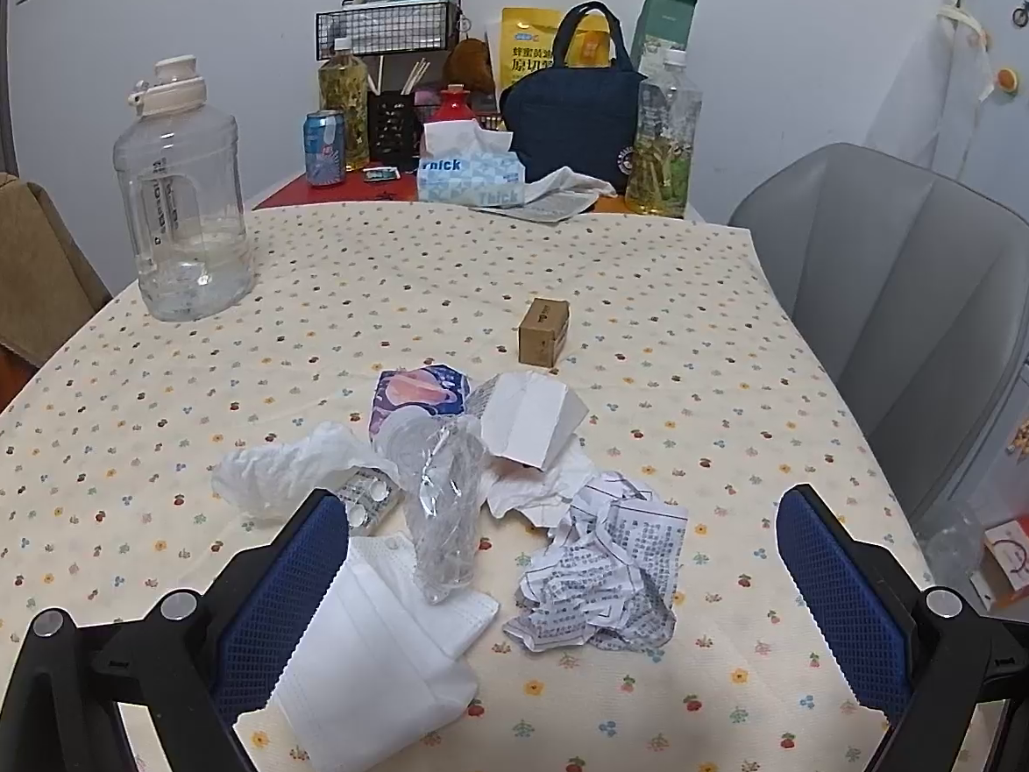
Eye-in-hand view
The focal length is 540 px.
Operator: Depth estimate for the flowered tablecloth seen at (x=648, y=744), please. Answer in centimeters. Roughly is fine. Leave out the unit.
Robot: 17
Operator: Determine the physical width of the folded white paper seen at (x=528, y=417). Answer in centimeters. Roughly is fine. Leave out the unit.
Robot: 5
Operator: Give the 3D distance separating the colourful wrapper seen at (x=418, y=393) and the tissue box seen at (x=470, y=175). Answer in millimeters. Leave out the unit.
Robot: 418
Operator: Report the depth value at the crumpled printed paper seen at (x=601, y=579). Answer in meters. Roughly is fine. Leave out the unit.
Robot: 0.19
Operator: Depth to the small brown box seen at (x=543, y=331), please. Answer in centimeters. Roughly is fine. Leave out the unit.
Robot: 38
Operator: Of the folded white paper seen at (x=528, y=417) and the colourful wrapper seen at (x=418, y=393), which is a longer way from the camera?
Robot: colourful wrapper
